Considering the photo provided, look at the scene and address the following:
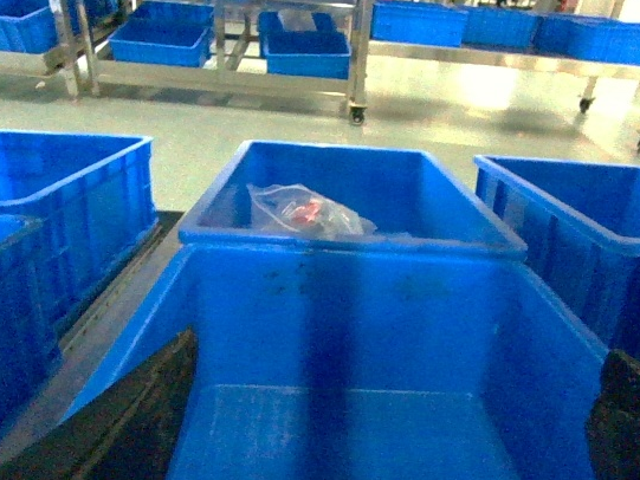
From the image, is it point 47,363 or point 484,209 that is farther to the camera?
point 484,209

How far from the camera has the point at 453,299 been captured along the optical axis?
0.457 m

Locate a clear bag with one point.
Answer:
(306, 208)

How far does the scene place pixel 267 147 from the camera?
0.879m

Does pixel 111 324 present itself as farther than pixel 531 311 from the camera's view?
Yes

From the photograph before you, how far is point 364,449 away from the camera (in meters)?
0.425

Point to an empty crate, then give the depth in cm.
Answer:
(348, 311), 46.1 cm

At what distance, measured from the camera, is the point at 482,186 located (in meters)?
0.877

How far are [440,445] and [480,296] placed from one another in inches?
5.71

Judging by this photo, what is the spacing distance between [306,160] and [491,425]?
0.575 m

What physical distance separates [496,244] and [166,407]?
0.439 meters

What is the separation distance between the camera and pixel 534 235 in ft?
2.215

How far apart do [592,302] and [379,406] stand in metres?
0.273

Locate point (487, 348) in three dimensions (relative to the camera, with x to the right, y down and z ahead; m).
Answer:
(0.170, 0.110, 0.475)

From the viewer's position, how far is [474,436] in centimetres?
44.6

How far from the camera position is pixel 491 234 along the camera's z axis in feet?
1.744

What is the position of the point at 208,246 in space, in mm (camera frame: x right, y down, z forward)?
(-102, 6, 439)

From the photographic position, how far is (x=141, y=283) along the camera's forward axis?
65.5 cm

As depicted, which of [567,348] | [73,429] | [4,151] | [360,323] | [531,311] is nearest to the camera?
[73,429]
